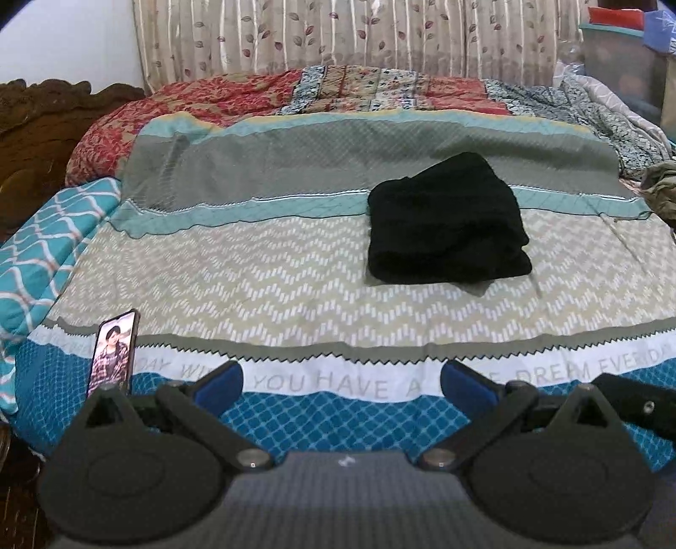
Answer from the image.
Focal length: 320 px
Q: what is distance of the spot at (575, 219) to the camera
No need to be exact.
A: about 436 millimeters
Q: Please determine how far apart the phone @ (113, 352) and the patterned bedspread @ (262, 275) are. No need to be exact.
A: about 232 millimeters
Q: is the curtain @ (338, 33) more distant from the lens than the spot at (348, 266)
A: yes
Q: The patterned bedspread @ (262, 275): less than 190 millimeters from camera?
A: no
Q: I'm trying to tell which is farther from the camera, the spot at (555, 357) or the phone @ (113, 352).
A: the phone @ (113, 352)
